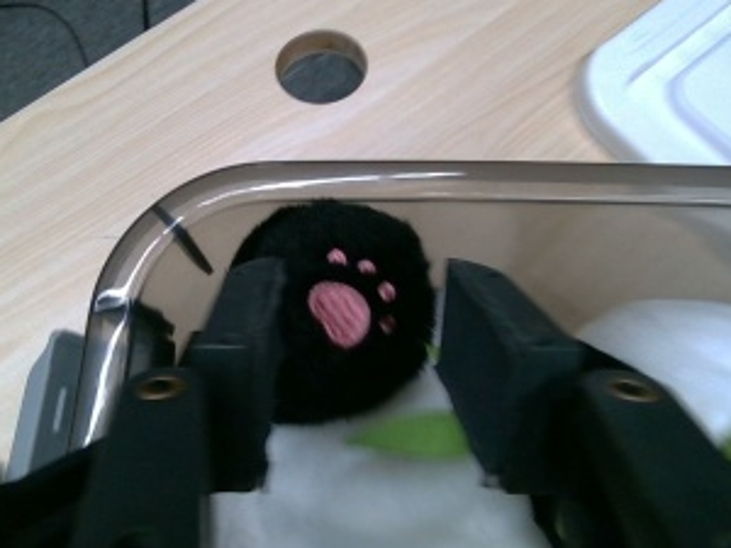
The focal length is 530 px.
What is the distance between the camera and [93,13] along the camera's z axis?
107.3 centimetres

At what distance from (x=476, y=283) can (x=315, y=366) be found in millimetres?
36

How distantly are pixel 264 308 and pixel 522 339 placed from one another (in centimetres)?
3.8

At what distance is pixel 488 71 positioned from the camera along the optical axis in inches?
11.47

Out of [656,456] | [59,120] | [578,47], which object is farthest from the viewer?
[578,47]

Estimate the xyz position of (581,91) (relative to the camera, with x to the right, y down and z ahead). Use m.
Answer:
(0.111, -0.095, 0.286)

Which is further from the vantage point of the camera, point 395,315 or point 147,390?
point 395,315

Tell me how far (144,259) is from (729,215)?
0.432 feet

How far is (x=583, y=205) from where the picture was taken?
123 mm

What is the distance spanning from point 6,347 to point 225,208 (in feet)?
0.603

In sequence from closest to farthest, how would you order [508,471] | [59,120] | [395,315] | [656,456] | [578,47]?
1. [656,456]
2. [508,471]
3. [395,315]
4. [59,120]
5. [578,47]

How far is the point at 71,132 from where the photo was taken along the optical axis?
269mm

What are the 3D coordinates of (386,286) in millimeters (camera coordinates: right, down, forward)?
(4, 3, 112)

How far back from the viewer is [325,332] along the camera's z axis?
4.02 inches

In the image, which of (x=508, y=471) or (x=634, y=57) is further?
(x=634, y=57)

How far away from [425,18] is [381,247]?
0.235 meters

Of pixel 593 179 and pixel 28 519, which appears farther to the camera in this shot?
pixel 593 179

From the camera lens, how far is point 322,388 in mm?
110

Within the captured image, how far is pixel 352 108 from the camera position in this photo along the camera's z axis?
28.1cm

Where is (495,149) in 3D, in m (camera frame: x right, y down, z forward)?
(0.065, -0.063, 0.275)

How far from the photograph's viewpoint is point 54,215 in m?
0.253

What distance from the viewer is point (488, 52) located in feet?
0.971

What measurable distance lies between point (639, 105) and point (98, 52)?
1089 millimetres
